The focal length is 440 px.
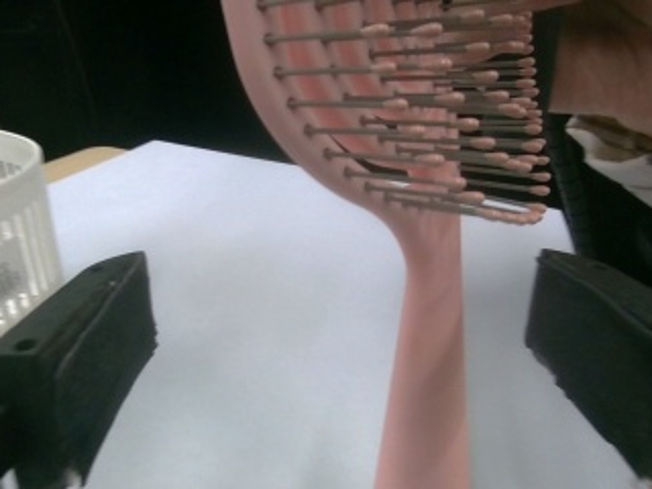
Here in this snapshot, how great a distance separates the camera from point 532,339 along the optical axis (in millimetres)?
98

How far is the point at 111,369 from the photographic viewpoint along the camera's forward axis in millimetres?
75

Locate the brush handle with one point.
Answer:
(422, 375)

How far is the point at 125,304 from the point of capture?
82 millimetres

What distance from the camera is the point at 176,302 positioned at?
11.18 inches

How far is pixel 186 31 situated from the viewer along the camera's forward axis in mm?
1033

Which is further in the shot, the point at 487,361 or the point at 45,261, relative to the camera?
the point at 487,361

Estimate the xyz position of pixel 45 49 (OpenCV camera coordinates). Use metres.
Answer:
(-0.747, -0.519, 1.123)

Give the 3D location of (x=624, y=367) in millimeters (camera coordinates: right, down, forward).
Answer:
(48, 20, 75)

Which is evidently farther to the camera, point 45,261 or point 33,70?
point 33,70

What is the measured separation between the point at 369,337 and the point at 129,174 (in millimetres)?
325

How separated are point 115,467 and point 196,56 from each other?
1045mm

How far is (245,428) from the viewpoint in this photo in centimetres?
20.8

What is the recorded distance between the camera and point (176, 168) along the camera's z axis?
0.480 meters

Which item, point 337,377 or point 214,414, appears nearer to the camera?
point 214,414

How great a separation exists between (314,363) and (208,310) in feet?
0.260

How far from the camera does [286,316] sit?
283 mm

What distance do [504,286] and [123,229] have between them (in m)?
0.307
